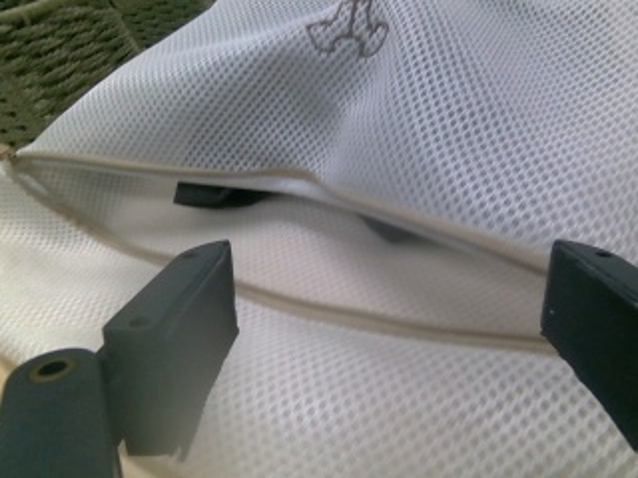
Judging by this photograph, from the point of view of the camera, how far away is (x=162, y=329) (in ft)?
0.226

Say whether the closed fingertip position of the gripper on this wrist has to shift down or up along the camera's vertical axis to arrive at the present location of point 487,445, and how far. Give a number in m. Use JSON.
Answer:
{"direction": "down", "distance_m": 0.051}

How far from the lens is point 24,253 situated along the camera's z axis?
0.249 meters

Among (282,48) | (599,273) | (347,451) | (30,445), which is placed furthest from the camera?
(282,48)

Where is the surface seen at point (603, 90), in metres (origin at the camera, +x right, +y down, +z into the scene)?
(0.110, -0.057, 0.159)

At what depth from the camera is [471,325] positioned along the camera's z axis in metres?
0.166

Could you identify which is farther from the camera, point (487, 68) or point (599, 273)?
point (487, 68)

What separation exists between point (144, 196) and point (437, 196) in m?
0.166

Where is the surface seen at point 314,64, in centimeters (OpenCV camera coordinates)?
(-0.2, -8.0, 20.0)

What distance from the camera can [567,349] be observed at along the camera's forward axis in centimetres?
8.6

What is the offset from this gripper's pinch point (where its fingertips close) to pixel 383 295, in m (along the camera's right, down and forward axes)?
(0.011, 0.018, 0.076)

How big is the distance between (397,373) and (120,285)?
0.148 metres

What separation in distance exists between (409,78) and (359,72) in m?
0.027

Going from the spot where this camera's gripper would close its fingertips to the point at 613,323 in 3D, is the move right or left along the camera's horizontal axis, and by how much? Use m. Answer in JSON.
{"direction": "right", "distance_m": 0.035}

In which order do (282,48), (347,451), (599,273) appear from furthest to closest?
1. (282,48)
2. (347,451)
3. (599,273)

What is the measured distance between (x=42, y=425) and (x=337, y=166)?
0.525 feet

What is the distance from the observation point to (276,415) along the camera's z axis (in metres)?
0.155

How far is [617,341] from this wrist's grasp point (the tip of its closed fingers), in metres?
0.054

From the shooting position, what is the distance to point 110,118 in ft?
0.739

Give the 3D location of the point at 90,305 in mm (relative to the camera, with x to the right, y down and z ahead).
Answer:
(-111, 33, 220)

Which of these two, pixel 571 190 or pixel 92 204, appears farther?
pixel 92 204

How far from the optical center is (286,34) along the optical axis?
0.655ft

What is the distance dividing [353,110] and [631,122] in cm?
11.0

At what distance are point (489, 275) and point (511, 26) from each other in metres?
0.105

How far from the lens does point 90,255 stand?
244 mm

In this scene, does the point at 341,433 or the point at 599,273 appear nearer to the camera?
the point at 599,273

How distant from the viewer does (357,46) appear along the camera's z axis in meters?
0.193
